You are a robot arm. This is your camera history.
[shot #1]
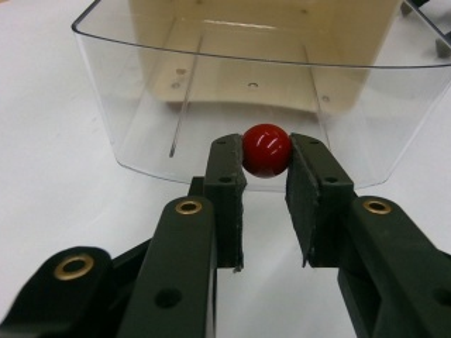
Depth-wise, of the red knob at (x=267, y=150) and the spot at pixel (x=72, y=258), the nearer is the spot at pixel (x=72, y=258).
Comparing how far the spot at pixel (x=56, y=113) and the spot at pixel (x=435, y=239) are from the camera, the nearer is the spot at pixel (x=435, y=239).
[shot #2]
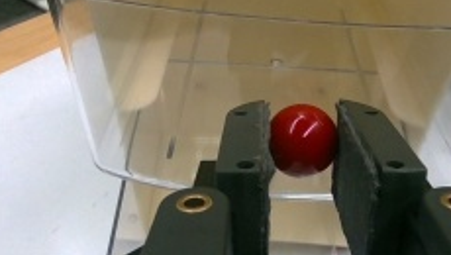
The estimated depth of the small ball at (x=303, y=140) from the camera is 10 cm.
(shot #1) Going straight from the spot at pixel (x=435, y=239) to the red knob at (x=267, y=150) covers 11 cm.
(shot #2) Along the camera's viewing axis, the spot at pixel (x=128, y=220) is 25 cm out.
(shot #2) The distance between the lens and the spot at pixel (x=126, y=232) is 25 cm.
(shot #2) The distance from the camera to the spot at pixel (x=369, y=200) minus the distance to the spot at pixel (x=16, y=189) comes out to -19 cm.
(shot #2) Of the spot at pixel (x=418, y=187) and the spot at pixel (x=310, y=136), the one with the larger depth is the spot at pixel (x=310, y=136).
